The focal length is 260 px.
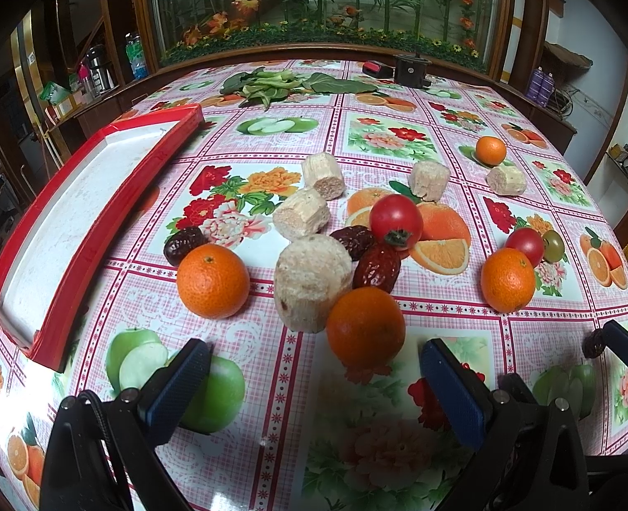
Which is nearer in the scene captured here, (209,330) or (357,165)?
(209,330)

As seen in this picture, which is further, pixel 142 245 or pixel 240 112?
pixel 240 112

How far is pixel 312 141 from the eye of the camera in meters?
0.219

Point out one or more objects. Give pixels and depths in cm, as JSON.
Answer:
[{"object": "worktop", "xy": [276, 417], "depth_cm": 9.2}, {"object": "red-rimmed tray", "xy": [110, 213], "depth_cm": 13.7}]

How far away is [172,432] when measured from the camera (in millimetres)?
62

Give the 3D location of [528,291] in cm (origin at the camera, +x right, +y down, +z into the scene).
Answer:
(11.6, 1.8, 10.0)

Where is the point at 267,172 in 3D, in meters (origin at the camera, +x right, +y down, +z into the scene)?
(-0.037, -0.065, 0.190)

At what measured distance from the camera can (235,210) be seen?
0.166 meters

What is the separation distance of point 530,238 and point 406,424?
135 mm

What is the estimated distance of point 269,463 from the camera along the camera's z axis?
0.079 meters

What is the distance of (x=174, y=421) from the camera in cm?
6.6

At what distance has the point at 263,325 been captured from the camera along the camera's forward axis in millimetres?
119

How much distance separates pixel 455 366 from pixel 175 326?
13.3cm

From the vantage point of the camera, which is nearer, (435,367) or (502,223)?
(435,367)

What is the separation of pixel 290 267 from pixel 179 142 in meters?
0.202

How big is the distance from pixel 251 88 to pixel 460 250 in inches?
12.20

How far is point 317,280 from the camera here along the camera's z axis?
0.101m

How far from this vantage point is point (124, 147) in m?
0.251
